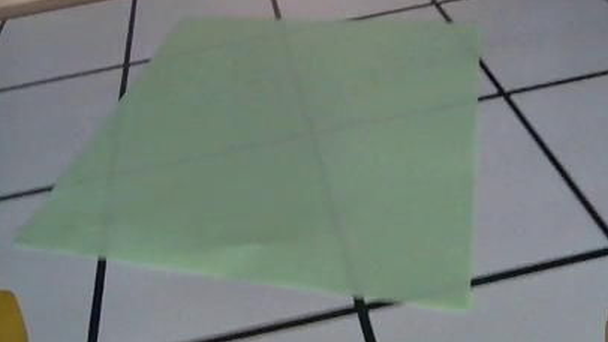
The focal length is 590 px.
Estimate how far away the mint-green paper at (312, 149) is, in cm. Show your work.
Real size ≈ 19.5 cm
Edge pixels: (104, 125), (474, 168)
Size in pixels = √((474 − 104)² + (168 − 125)²) = 372 px
Depth = focal length × real size ÷ size in pixels = 590 × 19.5 ÷ 372 = 30.9 cm
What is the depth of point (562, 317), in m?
0.204
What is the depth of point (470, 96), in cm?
30.5
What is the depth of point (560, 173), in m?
0.257
